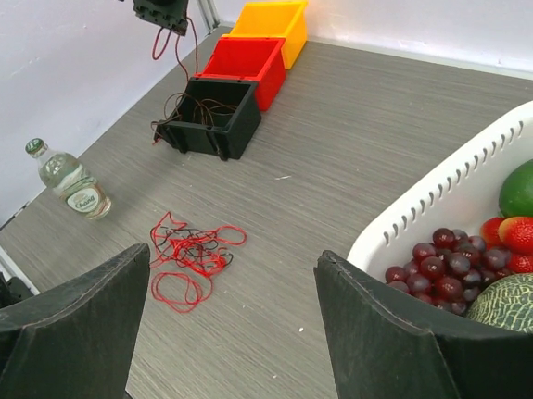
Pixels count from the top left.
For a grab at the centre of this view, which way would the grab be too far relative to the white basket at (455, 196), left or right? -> left
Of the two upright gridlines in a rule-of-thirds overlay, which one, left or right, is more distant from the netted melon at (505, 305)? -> left
